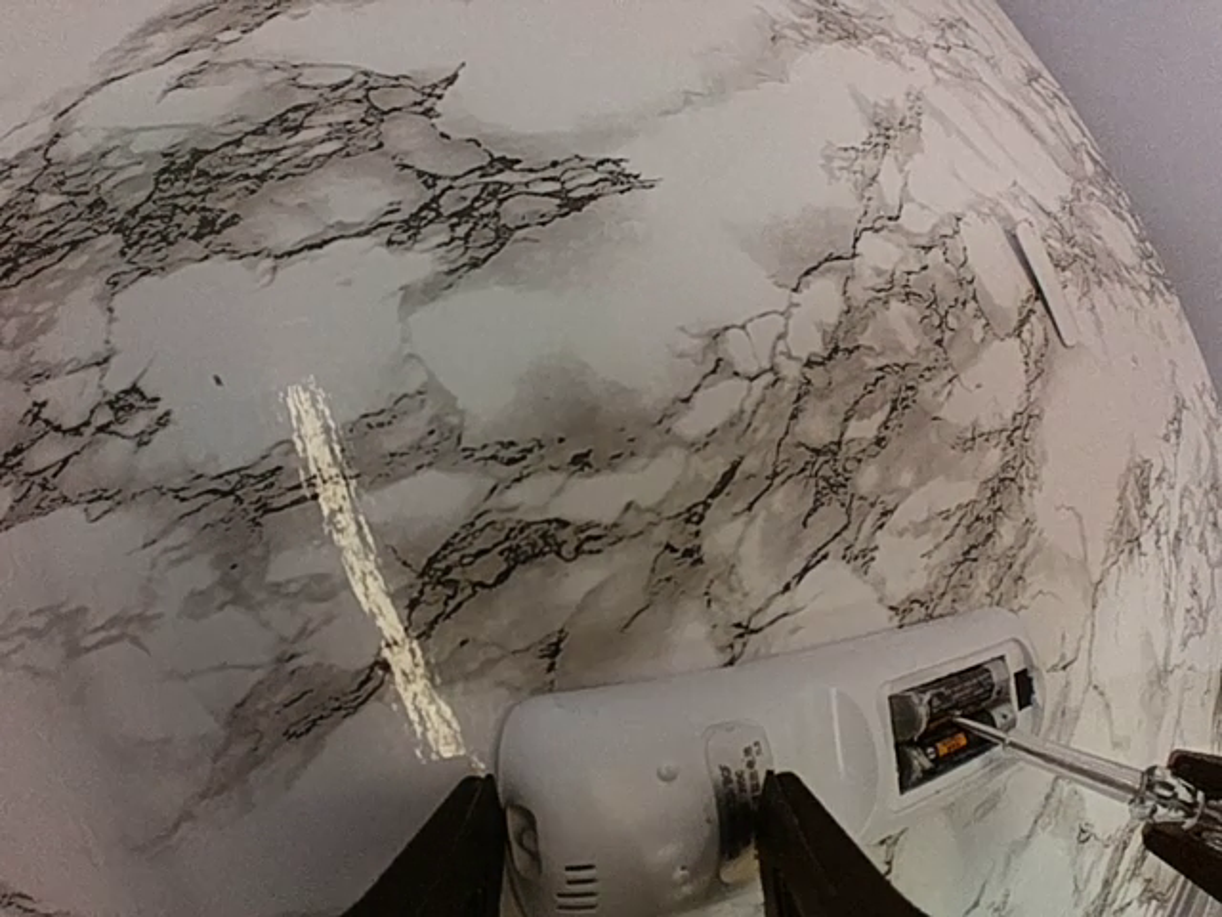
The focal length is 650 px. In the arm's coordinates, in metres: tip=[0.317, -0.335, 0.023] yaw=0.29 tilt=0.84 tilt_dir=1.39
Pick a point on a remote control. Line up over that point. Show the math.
Remote control: pixel (745, 767)
Going straight down, the gripper lands at: (630, 807)
Gap right in the picture: about 0.017 m
Gap up in the picture: about 0.005 m
Picture right, in the arm's axes = (cos(yaw), sin(yaw)) = (cos(0.29), sin(0.29)) = (0.958, 0.286)
Picture up, in the arm's axes = (-sin(yaw), cos(yaw)) = (-0.286, 0.958)
Move = gap right * picture right + gap up * picture up = 0.017 * (0.958, 0.286) + 0.005 * (-0.286, 0.958) = (0.015, 0.010) m
Goal = tip + move = (0.317, -0.335) + (0.015, 0.010) = (0.332, -0.325) m
Length of the move = sqrt(0.015^2 + 0.010^2) = 0.018 m
Lined up before moving (within 0.02 m)? 0.018 < 0.02, so yes
